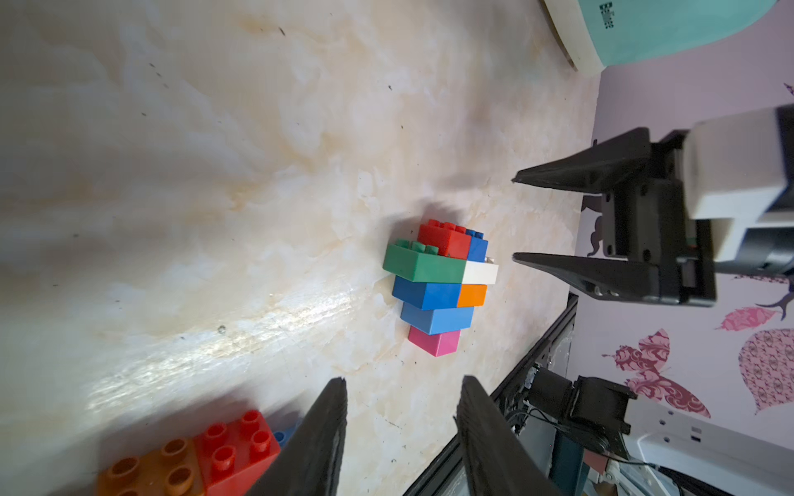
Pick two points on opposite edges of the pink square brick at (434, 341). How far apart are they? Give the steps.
True size ≈ 4.4 cm
Opposite edges: (408, 339), (457, 344)
Apparent size = √((457 - 408)² + (344 - 339)²) = 49 px
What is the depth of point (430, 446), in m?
0.30
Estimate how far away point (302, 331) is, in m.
0.17
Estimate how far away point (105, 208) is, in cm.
10.1
